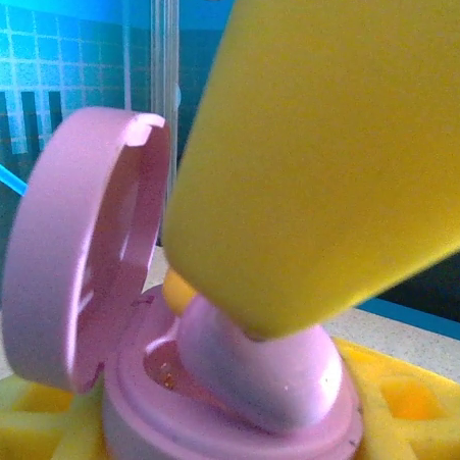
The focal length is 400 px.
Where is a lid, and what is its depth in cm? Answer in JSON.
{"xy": [85, 231], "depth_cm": 4.0}
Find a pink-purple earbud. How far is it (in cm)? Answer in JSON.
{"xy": [279, 382], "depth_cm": 4.3}
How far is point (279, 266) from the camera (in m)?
0.032
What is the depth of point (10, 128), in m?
0.543
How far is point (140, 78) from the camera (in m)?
0.723
